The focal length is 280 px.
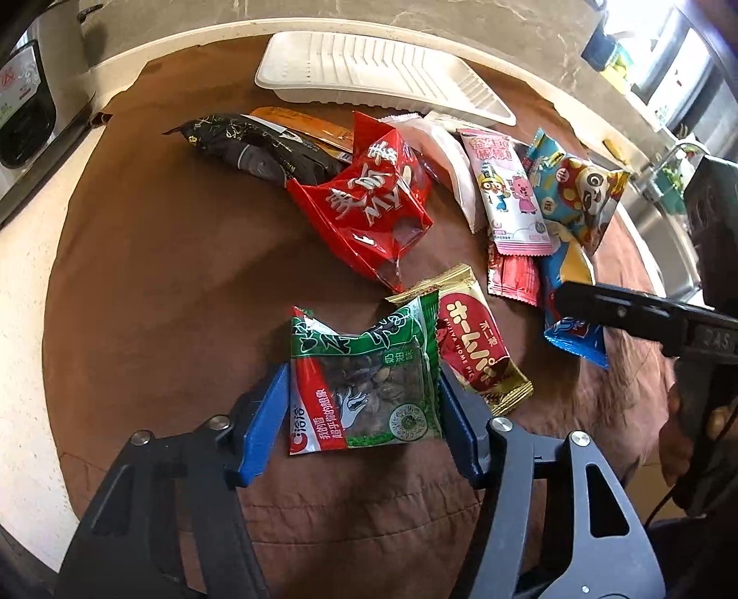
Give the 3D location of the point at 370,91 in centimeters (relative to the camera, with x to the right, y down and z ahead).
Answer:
(0.4, -18.9, 21.1)

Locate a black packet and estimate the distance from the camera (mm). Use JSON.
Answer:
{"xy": [258, 148], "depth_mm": 162}

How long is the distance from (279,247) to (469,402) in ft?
0.416

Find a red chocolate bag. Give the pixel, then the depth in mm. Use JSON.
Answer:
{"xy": [374, 203], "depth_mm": 131}

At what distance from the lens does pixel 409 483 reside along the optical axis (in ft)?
0.401

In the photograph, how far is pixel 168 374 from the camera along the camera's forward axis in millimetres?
117

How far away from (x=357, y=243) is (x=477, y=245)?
0.337ft

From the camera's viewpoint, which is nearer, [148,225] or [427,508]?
[427,508]

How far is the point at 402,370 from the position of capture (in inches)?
4.54

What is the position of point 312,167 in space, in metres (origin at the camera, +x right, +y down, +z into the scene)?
(-0.034, -0.082, 0.164)

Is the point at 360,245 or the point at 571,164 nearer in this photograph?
the point at 360,245

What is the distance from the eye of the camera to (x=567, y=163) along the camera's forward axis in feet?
0.563

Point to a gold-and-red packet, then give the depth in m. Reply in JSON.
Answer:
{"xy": [475, 346], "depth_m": 0.139}

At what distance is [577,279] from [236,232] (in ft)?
0.763

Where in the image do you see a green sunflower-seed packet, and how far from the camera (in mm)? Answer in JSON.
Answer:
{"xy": [369, 383], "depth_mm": 118}

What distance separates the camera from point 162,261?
0.454 ft

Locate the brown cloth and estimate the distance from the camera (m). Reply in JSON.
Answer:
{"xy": [162, 277], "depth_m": 0.135}

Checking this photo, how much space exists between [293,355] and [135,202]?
0.166 m

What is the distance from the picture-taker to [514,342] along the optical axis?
0.168 meters

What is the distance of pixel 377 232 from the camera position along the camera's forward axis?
13.8 centimetres

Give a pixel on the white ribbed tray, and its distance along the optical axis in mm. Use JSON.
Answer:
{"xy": [369, 69], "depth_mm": 273}

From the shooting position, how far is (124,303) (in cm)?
12.4

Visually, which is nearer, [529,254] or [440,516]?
[440,516]
